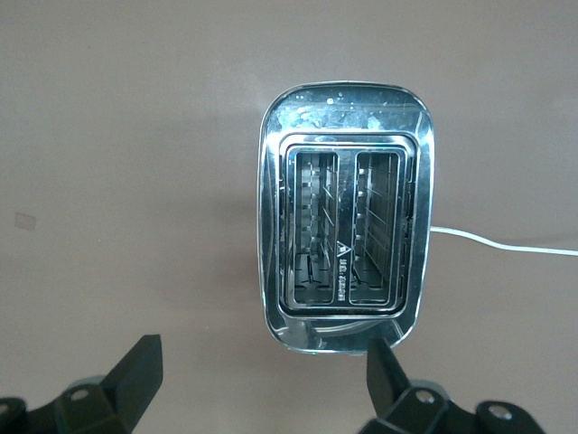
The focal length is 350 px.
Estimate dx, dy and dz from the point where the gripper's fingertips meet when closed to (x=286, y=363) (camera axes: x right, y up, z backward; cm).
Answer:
(0.4, -16.5, -37.6)

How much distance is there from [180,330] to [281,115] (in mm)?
383

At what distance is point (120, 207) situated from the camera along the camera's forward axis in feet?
1.613

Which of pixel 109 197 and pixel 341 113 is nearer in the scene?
pixel 341 113

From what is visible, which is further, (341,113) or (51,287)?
(51,287)

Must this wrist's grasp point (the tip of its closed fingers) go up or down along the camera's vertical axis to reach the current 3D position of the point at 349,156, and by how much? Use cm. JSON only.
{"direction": "up", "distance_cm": 11.2}

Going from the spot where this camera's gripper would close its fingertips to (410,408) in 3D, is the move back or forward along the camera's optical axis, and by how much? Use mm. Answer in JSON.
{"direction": "back", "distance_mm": 64}

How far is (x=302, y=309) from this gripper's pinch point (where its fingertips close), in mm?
166

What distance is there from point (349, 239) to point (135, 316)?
378 millimetres

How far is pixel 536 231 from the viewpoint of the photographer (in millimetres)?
497

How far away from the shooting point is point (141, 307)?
52.2 cm

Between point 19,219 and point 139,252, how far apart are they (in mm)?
175

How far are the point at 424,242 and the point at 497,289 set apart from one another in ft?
0.931

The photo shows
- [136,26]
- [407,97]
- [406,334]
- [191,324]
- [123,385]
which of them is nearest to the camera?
[123,385]

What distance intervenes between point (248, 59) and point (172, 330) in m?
0.405

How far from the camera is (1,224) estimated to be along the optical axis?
49.5cm

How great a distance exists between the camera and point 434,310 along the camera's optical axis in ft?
1.715

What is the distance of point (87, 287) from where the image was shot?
20.26 inches

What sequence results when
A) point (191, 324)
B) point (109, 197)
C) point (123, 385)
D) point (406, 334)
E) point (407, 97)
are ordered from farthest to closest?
point (191, 324)
point (109, 197)
point (406, 334)
point (407, 97)
point (123, 385)

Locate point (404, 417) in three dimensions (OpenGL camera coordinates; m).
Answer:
(0.031, -0.055, -0.096)

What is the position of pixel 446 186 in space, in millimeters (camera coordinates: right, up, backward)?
(216, 44, -486)

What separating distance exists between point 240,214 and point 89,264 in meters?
0.235

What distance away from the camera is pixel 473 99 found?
1.517 ft

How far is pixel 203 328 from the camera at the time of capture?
20.80 inches

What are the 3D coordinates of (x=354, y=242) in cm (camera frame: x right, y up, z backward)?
(5.7, -2.2, -31.7)

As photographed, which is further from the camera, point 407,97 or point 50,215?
point 50,215

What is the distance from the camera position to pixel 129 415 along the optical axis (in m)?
0.121
